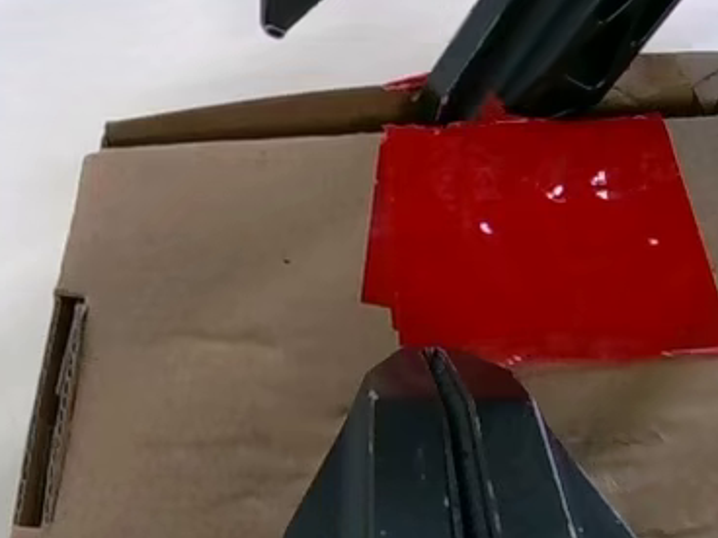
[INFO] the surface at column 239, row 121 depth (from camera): 13.3cm
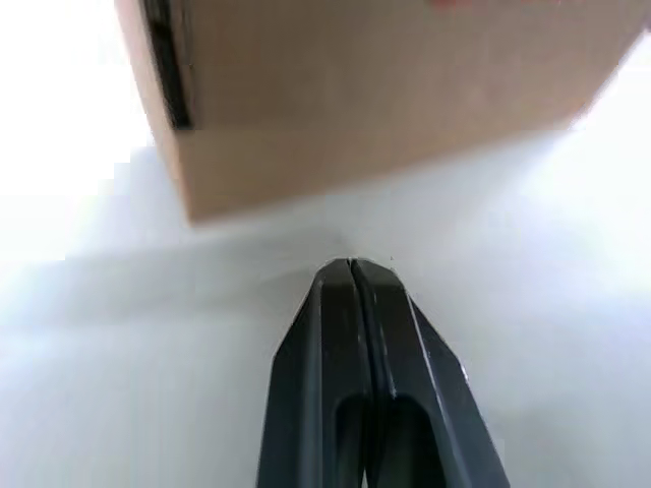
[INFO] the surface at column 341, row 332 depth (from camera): 6.4cm
